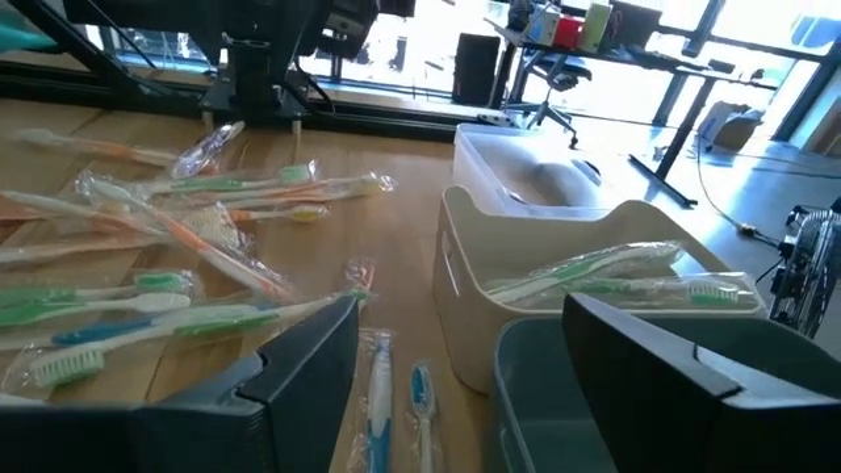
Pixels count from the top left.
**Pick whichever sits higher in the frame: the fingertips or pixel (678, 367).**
The fingertips are higher in the frame.

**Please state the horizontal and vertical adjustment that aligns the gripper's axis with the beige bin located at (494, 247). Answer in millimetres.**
The sideways and vertical offset from the gripper's axis to the beige bin located at (494, 247) is 44 millimetres right and 80 millimetres down.

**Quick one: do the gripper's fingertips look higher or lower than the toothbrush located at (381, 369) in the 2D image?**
In the 2D image, the gripper's fingertips appear higher than the toothbrush located at (381, 369).

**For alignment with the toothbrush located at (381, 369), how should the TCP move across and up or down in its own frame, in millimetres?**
The in-plane displacement from the gripper axis to the toothbrush located at (381, 369) amounts to 40 millimetres left and 115 millimetres down.

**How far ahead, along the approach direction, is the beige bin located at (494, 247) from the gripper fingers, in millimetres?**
Measured along the approach axis, the fingertips are short of the beige bin located at (494, 247) by 240 millimetres.

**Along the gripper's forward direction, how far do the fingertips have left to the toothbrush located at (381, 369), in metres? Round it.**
Along where the gripper points, the separation between its tips and the toothbrush located at (381, 369) is 0.12 metres.

